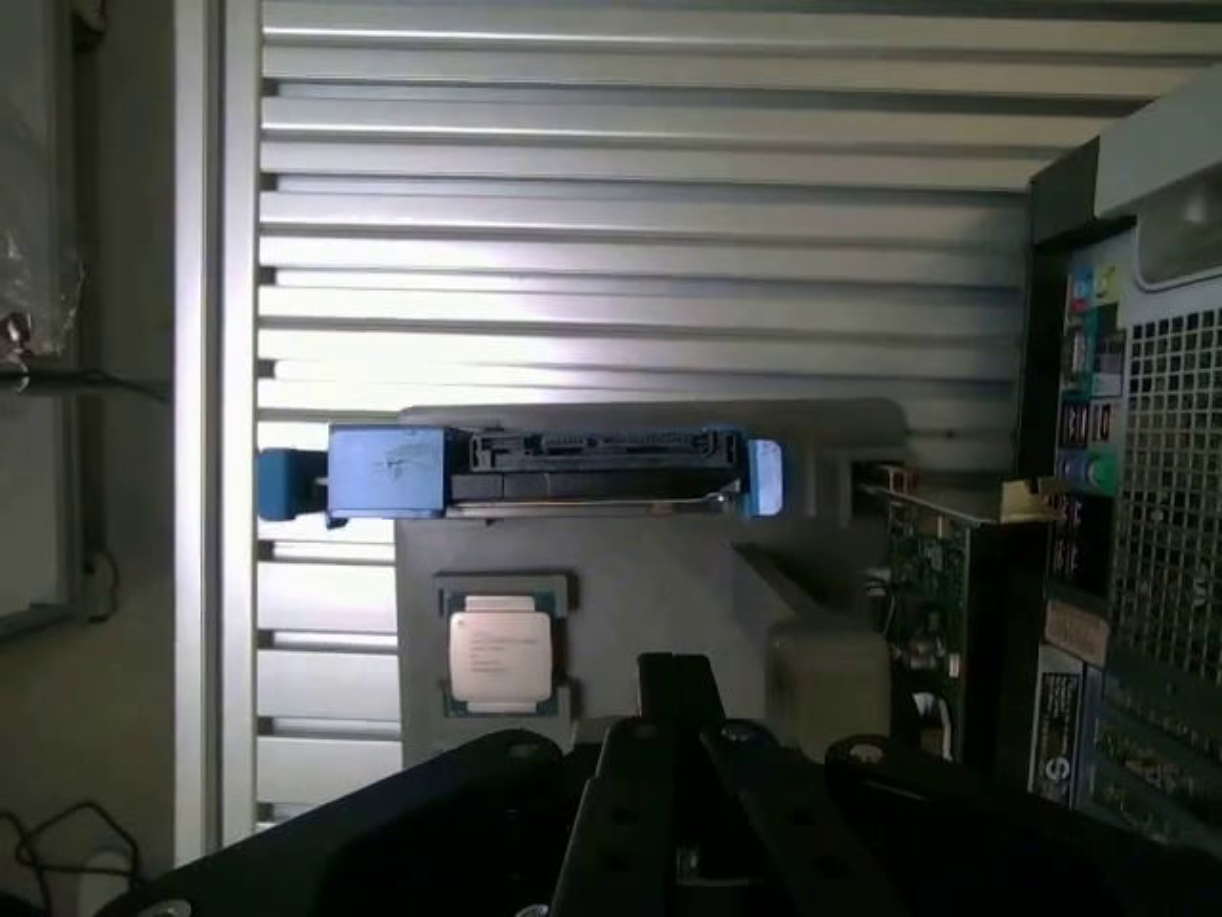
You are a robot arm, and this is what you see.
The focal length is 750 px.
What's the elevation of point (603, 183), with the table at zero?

~0.0 inches

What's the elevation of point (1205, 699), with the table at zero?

~3.9 inches

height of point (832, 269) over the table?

~0.0 inches

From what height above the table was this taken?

~12.8 inches

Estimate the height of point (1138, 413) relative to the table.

~2.7 inches

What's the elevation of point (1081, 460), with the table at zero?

~1.5 inches

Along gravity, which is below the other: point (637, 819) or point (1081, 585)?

point (1081, 585)

